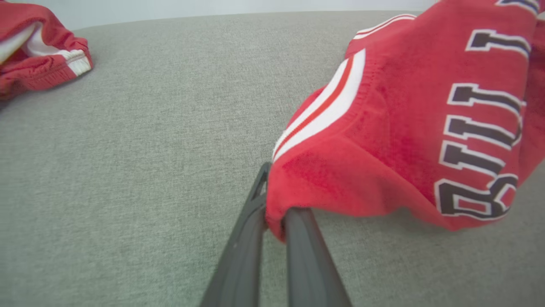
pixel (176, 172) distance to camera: 0.139 m
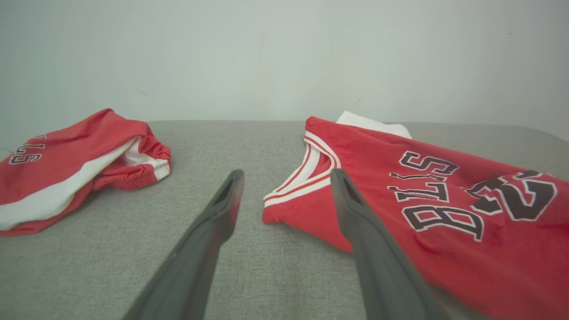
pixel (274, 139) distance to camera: 0.355 m
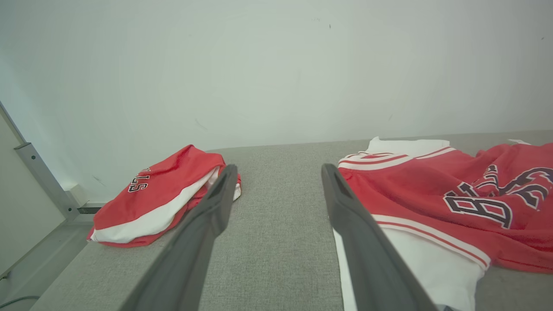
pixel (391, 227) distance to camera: 0.235 m
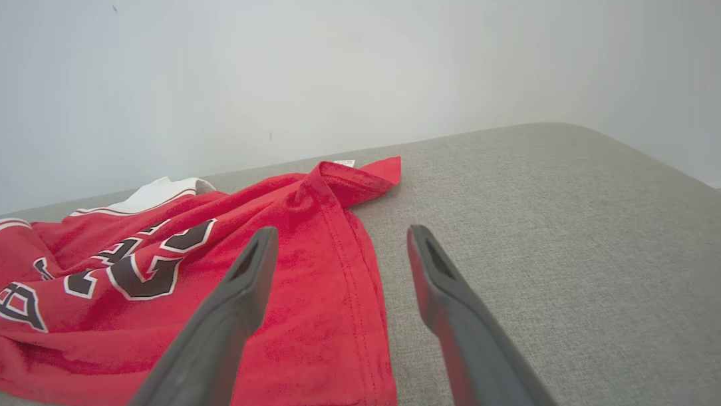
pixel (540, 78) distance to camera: 0.595 m
